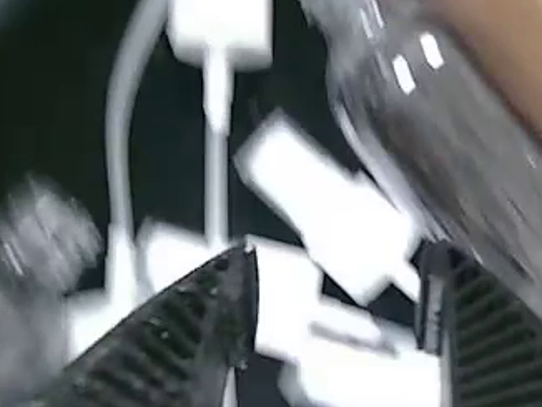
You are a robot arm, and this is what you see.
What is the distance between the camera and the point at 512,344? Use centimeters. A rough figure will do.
10 centimeters
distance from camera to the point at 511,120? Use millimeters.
177 millimeters
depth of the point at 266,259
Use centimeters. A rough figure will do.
19 centimeters
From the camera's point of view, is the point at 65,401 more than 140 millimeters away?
No
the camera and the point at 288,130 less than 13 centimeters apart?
No
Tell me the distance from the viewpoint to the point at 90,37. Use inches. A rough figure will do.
7 inches
